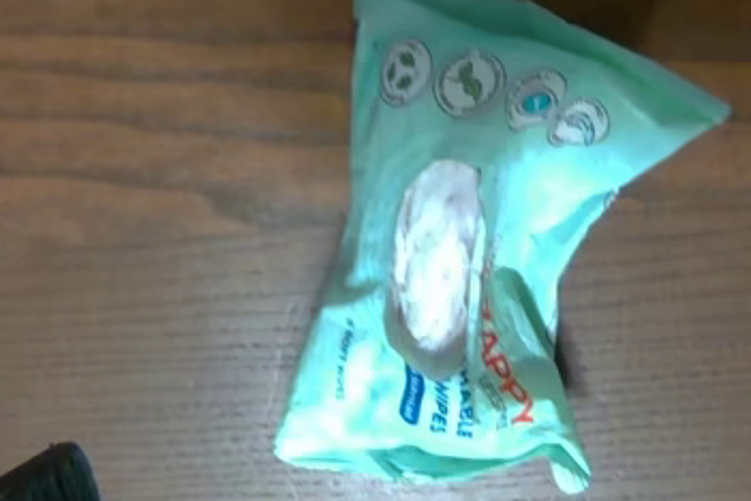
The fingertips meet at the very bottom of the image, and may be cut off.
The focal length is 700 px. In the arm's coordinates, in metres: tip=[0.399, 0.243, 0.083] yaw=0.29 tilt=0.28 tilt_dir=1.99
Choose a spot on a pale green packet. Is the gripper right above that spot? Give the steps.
Pale green packet: pixel (497, 90)
Going straight down, the gripper lands at: (441, 370)
Error right in the picture ≈ 0.010 m
Error up in the picture ≈ 0.057 m
Picture right, in the arm's axes = (cos(yaw), sin(yaw)) = (cos(0.29), sin(0.29)) = (0.958, 0.286)
Picture up, in the arm's axes = (-sin(yaw), cos(yaw)) = (-0.286, 0.958)
Move = error right × picture right + error up × picture up = 0.010 × (0.958, 0.286) + 0.057 × (-0.286, 0.958) = (-0.007, 0.057) m
New position = tip + move = (0.399, 0.243) + (-0.007, 0.057) = (0.392, 0.300) m
Length of the move = √((-0.007)² + 0.057²) = 0.057 m
Lined up (within 0.02 m)? 0.057 ≥ 0.02, so no
